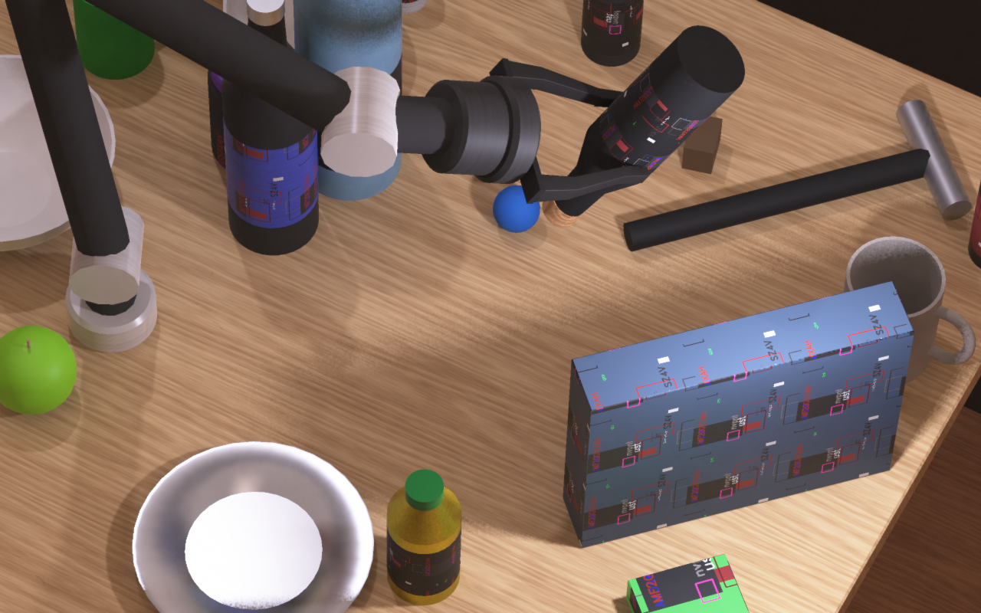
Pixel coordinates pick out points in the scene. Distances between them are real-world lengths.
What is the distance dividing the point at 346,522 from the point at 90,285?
0.282m

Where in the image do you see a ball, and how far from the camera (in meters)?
[515, 210], 3.667 meters

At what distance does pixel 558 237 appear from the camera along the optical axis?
369.6cm

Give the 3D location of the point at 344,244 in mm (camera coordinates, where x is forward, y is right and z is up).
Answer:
(3688, -122, 52)

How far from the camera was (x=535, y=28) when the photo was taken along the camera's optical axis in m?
3.818

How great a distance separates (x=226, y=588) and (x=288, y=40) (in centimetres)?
54.8

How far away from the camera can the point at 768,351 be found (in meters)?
3.390

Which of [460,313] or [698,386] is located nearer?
[698,386]

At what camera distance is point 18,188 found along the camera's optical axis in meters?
3.708

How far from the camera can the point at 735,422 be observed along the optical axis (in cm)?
343.6

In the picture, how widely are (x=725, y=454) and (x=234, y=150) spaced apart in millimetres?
473

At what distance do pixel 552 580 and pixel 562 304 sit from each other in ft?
0.870

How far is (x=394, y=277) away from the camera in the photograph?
3670mm

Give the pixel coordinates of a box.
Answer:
[735, 413]

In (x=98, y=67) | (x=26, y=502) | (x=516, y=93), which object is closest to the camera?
(x=516, y=93)

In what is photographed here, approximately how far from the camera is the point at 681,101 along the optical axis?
10.917 feet

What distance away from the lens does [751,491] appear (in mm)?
3533

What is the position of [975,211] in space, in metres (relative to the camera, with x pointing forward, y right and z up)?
(3.650, 0.401, 0.079)

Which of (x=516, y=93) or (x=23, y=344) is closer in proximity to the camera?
(x=516, y=93)
